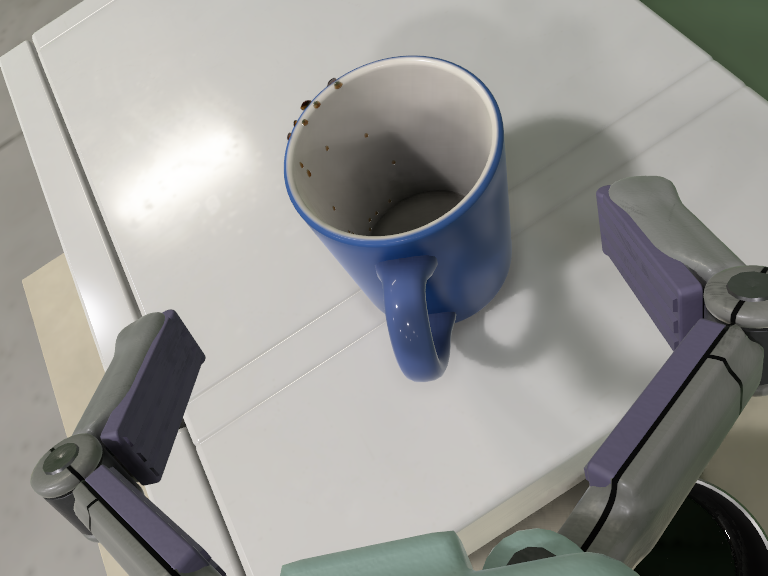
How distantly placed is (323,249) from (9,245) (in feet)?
6.820

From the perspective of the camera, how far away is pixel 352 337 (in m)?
0.289

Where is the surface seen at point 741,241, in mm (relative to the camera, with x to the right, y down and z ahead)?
(157, -20, 260)

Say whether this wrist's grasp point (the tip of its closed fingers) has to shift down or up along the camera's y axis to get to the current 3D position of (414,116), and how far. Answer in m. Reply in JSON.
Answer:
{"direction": "up", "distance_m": 0.070}

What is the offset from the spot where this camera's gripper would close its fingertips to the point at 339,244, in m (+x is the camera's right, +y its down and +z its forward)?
(-0.015, -0.012, 0.073)

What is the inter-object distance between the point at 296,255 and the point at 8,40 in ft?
9.120

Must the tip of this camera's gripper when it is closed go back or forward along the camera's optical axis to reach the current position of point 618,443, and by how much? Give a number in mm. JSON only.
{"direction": "back", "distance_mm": 58}

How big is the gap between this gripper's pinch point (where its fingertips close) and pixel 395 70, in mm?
125

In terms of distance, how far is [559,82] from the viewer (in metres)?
0.315

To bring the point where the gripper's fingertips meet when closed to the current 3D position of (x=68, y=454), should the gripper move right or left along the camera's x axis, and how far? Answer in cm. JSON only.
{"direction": "left", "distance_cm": 5.3}

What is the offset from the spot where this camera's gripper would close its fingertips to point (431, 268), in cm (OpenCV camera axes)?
(1.6, -0.4, 7.5)

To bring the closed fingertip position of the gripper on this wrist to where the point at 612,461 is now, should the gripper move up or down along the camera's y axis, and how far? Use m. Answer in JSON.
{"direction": "down", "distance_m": 0.023}

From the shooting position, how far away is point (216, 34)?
1.303 ft

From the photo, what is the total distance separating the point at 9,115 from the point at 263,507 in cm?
252.1

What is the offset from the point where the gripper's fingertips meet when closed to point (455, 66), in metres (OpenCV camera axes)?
(0.026, -0.077, 0.084)

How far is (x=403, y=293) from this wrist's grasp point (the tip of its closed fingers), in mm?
67

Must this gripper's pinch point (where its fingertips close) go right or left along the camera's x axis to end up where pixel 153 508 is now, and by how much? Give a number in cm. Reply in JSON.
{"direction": "left", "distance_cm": 3.5}

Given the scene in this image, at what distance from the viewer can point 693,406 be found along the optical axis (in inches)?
2.88

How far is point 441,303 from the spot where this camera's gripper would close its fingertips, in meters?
0.121

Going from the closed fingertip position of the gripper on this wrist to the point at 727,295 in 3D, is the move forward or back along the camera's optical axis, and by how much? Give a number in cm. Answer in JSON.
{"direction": "back", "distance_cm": 4.6}
